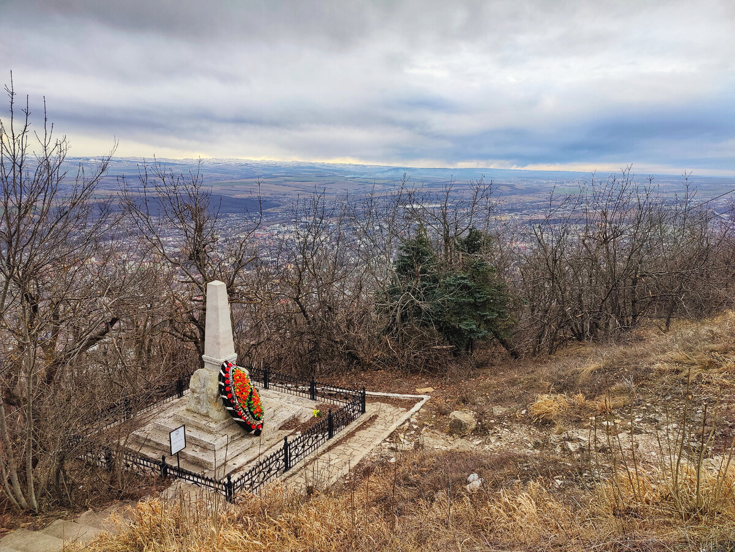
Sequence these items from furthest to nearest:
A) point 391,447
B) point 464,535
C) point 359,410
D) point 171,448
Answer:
point 359,410, point 391,447, point 171,448, point 464,535

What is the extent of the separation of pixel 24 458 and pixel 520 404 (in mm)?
10093

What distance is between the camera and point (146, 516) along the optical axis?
4805 mm

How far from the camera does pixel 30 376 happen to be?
5.62 m

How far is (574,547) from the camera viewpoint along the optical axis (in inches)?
142

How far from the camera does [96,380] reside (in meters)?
8.84

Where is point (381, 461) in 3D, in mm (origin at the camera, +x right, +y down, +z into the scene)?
(296, 3806, 8141)

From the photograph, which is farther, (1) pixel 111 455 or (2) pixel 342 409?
(2) pixel 342 409

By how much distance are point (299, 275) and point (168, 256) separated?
14.9 feet

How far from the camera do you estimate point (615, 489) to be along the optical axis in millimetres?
4508

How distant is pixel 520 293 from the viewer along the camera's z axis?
750 inches

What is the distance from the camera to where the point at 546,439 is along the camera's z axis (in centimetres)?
793

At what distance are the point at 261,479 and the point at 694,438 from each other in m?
7.66

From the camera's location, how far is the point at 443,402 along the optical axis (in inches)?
449

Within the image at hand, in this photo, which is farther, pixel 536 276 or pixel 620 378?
pixel 536 276

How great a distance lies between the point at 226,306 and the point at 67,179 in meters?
3.96

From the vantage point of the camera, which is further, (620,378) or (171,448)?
(620,378)

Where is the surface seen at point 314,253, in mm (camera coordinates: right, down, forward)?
(-2066, -872, 15453)

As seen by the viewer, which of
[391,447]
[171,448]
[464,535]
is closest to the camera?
[464,535]

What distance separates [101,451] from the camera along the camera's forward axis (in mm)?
7473

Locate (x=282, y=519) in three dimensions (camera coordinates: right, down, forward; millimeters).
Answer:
(-1028, 2938, 4770)

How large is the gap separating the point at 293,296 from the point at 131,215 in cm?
585

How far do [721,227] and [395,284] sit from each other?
55.2ft
